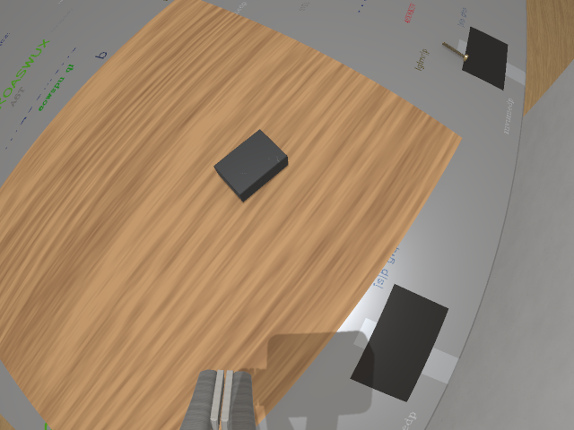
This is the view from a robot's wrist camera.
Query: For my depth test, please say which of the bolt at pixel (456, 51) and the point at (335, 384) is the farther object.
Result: the bolt at pixel (456, 51)
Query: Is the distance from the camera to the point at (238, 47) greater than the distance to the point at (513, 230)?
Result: no
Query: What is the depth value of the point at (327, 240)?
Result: 192 mm
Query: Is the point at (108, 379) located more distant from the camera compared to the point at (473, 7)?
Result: no
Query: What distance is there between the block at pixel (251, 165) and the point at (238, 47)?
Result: 105 mm
